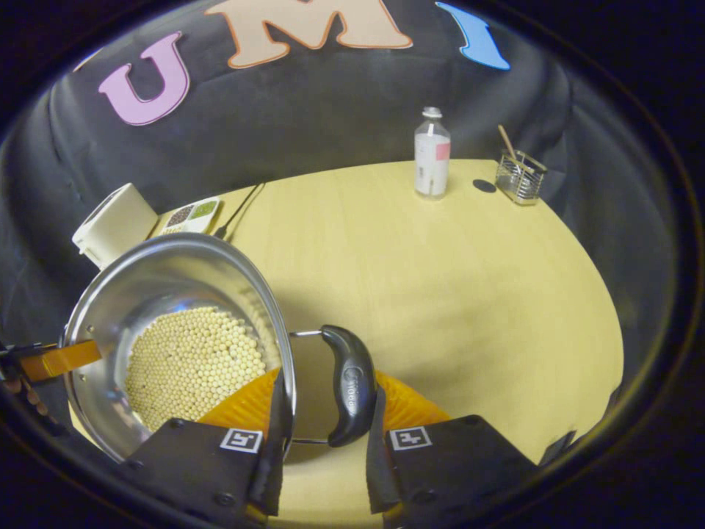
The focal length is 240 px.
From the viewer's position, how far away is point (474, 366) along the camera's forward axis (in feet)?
0.717

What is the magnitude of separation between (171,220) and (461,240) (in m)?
0.623

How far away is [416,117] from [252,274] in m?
0.517

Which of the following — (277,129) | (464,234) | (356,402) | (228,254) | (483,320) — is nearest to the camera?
(356,402)

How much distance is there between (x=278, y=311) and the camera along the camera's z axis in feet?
0.419

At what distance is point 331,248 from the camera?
35.8cm

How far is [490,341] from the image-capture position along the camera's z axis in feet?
0.769

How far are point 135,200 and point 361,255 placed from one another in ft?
1.901

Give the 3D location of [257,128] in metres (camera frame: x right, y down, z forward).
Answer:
(-0.193, -0.337, 0.399)

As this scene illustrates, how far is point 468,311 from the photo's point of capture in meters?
0.265

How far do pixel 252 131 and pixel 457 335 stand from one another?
56.1 centimetres

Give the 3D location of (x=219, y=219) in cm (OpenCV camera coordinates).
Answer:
(-28.8, -11.5, 44.6)

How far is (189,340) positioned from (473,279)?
0.351 metres

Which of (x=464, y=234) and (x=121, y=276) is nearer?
(x=121, y=276)

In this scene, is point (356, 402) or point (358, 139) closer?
point (356, 402)

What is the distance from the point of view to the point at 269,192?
1.625 feet

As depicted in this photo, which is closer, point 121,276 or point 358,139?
point 121,276

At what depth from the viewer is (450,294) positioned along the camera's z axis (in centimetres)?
28.5

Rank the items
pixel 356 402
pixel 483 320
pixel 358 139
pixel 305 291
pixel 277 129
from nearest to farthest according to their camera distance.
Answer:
pixel 356 402 < pixel 483 320 < pixel 305 291 < pixel 277 129 < pixel 358 139

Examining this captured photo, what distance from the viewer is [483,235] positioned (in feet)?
1.125

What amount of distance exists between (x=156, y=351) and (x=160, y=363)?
0.017 metres

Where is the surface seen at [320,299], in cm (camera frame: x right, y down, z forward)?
(-4.1, 5.2, 30.0)

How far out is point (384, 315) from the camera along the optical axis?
0.909 ft
